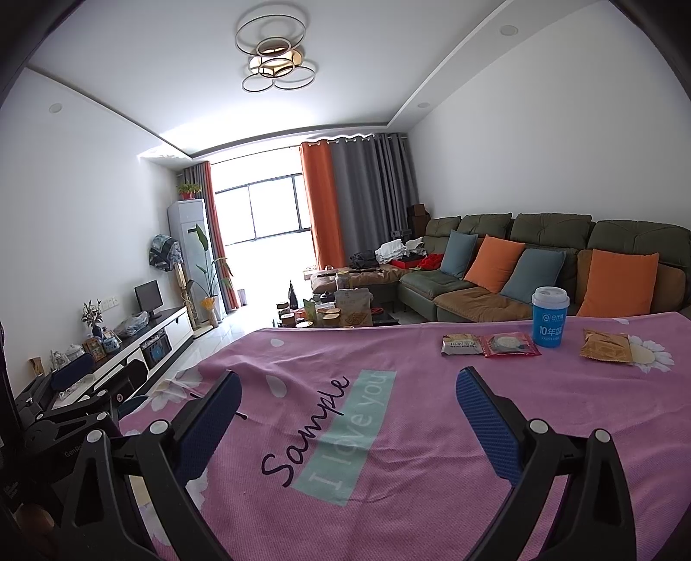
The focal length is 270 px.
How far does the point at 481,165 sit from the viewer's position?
205.3 centimetres

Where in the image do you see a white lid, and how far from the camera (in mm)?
(551, 296), 277 mm

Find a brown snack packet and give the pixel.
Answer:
(607, 346)

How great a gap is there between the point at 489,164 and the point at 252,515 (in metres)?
2.631

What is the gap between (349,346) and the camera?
15.79 inches

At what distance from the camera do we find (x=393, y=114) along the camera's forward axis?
9.287ft

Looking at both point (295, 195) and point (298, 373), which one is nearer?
point (298, 373)

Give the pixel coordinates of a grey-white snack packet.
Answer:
(461, 345)

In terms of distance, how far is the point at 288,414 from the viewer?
0.855 ft

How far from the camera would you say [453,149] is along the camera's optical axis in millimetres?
2432

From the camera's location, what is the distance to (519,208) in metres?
1.708

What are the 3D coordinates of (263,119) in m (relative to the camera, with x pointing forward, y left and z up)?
(2.428, 0.968, 2.067)

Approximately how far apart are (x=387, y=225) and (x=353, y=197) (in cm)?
62.7

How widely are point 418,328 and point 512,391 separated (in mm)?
200

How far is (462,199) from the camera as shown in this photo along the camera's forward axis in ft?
8.353

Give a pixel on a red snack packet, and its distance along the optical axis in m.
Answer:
(510, 345), 0.308 m

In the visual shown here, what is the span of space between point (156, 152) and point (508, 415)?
3.596m

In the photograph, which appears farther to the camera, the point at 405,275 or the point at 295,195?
the point at 295,195

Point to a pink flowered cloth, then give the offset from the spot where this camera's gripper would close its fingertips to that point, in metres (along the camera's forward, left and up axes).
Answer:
(388, 431), offset (0.090, -0.036, -0.084)

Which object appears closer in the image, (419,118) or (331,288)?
(331,288)

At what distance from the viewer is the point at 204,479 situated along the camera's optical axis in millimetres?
167

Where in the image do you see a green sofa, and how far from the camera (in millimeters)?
(553, 231), 1260 millimeters

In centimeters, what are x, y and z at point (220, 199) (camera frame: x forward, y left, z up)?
(353.5, 195.3, 152.7)
